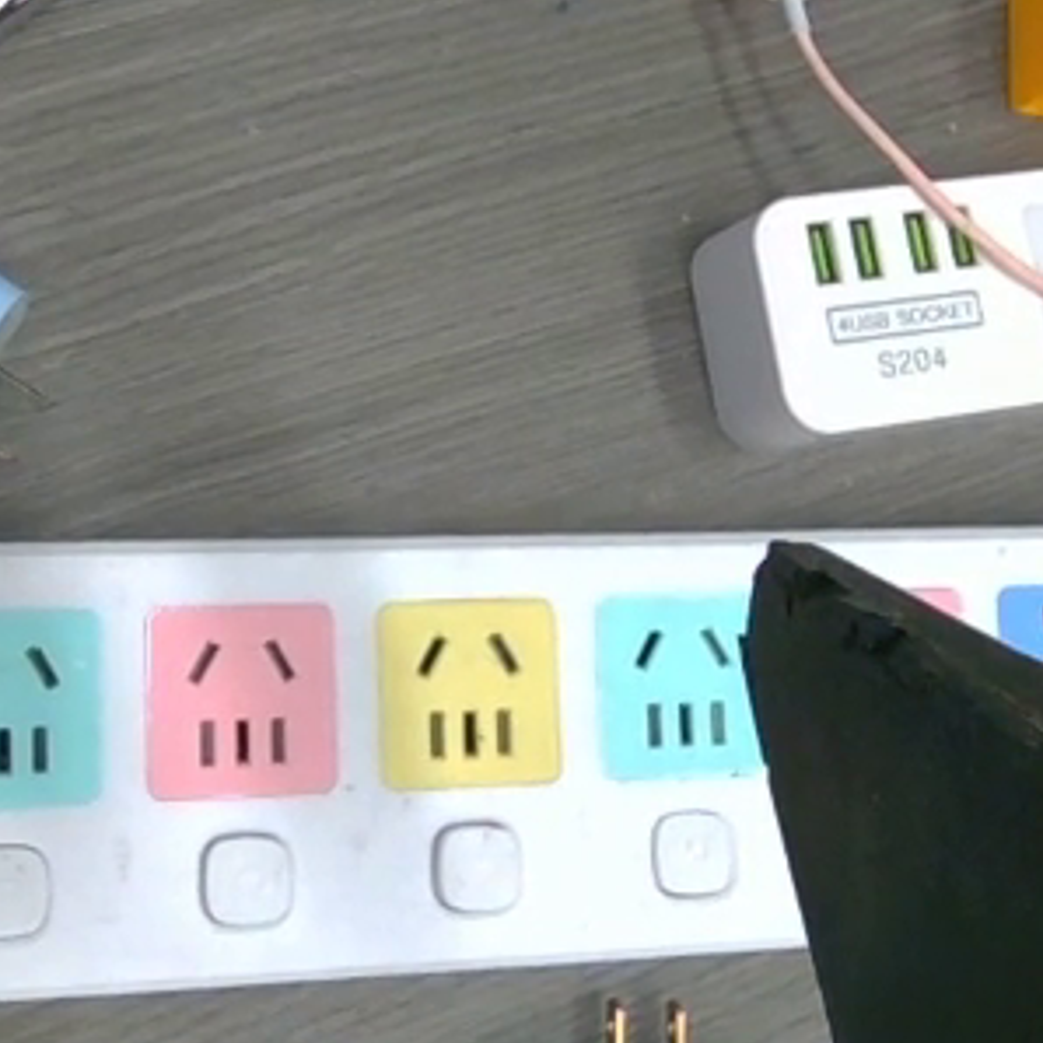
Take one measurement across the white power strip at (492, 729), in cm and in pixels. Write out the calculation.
Actual size ≈ 7.5 cm
Edges: (490, 545), (496, 965)
Size in pixels = √((496 − 490)² + (965 − 545)²) = 420 px
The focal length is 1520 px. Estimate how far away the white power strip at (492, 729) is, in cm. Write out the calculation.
Depth = focal length × actual size ÷ size in pixels = 1520 × 7.5 ÷ 420 = 27.1 cm
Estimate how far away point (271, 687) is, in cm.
27.1
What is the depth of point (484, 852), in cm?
27.2
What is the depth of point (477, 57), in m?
0.330
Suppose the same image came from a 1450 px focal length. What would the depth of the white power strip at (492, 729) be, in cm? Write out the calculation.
Depth = focal length × actual size ÷ size in pixels = 1450 × 7.5 ÷ 420 = 25.9 cm
